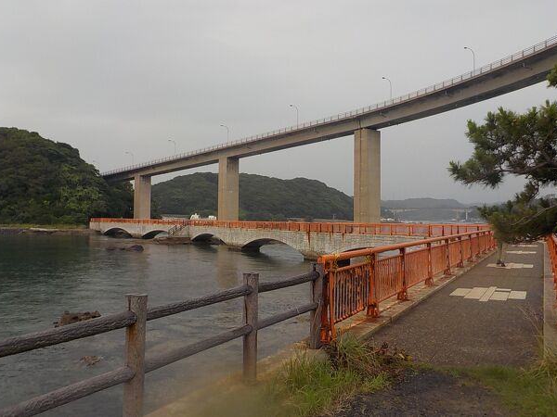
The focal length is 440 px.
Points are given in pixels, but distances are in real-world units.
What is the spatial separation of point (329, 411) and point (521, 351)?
3.20 meters

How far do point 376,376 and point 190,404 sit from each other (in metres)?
1.96

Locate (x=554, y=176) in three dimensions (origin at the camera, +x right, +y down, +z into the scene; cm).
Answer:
(399, -46, 633)

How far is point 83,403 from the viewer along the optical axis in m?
7.42

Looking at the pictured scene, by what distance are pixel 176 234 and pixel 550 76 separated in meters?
52.5

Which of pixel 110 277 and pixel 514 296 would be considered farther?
pixel 110 277

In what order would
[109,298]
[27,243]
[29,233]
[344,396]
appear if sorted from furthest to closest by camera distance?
[29,233] → [27,243] → [109,298] → [344,396]

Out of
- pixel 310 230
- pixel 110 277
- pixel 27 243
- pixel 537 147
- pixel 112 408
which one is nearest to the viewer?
pixel 537 147

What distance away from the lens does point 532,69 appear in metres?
32.1

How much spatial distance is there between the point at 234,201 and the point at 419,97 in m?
30.8

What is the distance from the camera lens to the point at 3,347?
258 cm

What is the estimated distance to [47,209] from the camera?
77.5 meters

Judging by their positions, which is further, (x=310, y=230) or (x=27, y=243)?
(x=27, y=243)

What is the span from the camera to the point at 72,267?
2784 cm

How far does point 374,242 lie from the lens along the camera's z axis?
1144 inches

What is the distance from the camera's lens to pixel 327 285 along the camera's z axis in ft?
18.8

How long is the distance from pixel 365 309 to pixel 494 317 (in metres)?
2.45

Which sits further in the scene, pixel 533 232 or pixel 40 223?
pixel 40 223

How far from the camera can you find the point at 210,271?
90.7ft

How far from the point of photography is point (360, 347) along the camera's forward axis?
5.21 meters

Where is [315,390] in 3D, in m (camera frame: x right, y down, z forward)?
(0.36, 1.80, 4.30)

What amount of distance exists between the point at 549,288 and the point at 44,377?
11.2 m

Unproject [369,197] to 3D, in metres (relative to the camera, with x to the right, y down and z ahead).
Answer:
(9.16, -1.06, 43.75)
